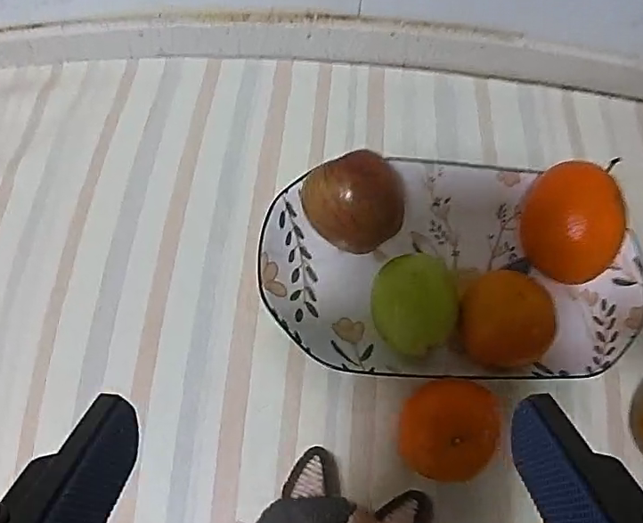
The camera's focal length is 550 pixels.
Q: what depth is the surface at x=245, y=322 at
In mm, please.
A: 360 millimetres
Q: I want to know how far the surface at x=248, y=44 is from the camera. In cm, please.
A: 44.6 centimetres
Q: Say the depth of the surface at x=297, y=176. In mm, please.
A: 409 millimetres
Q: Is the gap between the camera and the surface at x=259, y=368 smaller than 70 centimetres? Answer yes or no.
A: Yes
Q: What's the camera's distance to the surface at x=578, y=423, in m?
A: 0.331 metres
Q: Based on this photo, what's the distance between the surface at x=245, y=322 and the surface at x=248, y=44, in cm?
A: 24.5 centimetres
